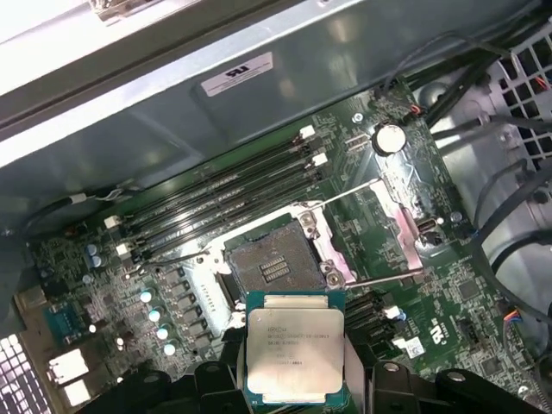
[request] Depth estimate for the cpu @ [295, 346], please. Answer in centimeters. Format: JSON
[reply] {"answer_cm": 14.6}
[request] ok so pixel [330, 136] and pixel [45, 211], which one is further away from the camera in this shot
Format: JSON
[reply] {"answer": "pixel [330, 136]"}
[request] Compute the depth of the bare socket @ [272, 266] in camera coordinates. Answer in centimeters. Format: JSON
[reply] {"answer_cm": 24.8}
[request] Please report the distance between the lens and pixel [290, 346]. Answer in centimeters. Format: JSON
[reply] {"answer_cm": 14.6}
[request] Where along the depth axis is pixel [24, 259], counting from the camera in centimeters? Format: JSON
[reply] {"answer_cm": 21.2}
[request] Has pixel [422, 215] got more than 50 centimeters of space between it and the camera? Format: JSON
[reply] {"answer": false}
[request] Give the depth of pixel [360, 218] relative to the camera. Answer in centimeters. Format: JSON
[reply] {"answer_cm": 25.0}
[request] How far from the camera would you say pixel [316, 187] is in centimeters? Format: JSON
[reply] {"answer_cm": 25.0}
